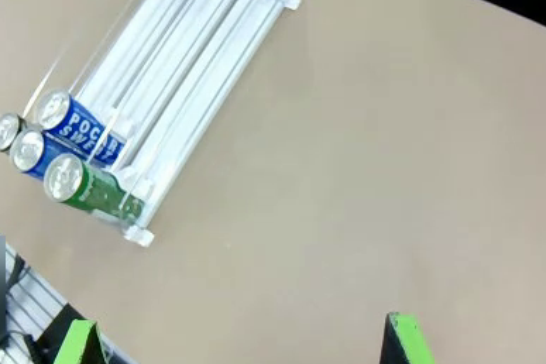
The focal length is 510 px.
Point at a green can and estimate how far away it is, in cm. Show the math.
Location: (76, 185)
Edge pixels: (84, 209), (103, 171)
Span in pixels = sqrt((103 - 84)^2 + (209 - 171)^2) = 42 px
Real span ≈ 4.6 cm
Depth = focal length * real span / span in pixels = 510 * 4.6 / 42 = 55.9 cm
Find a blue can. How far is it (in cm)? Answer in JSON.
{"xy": [33, 150], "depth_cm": 54.1}
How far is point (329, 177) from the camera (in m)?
0.57
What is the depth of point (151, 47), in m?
0.71
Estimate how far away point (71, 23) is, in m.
0.79
